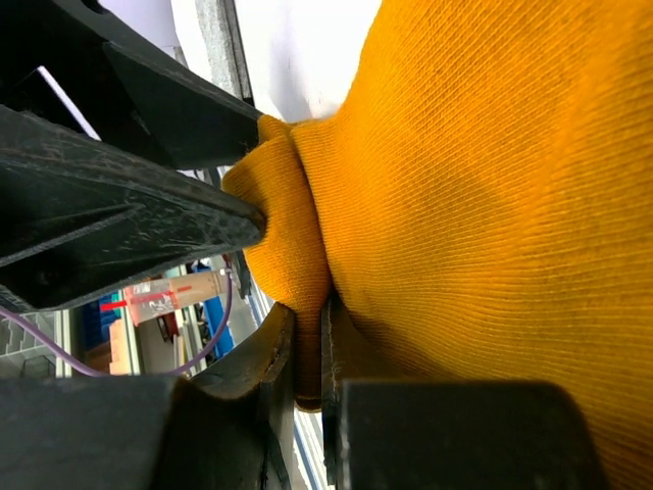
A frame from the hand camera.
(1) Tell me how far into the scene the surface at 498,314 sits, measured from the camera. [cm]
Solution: Approx. 7.4cm.
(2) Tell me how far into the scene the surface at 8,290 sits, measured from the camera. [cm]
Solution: Approx. 12.6cm.
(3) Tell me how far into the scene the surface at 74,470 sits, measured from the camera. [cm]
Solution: Approx. 3.0cm.
